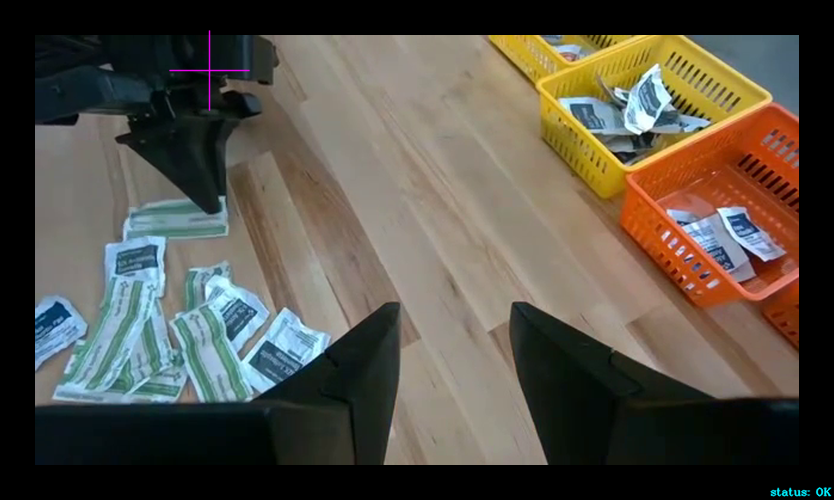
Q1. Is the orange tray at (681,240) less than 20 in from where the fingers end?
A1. Yep

